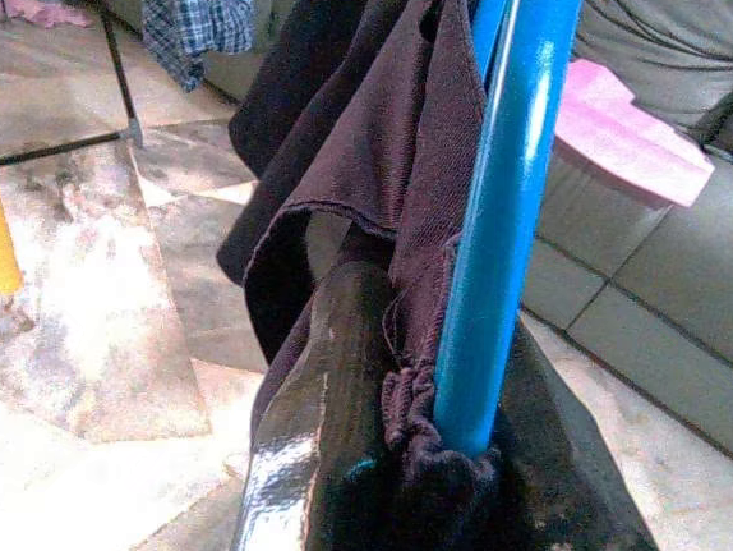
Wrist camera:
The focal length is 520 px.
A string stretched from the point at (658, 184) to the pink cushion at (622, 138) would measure 5.6 inches.
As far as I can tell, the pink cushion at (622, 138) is 36.2 inches from the camera.
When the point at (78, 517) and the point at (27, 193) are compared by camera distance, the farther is the point at (27, 193).
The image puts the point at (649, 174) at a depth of 33.0 inches.
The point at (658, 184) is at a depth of 32.3 inches.
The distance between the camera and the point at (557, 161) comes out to 35.0 inches.
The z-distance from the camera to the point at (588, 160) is 33.6 inches.
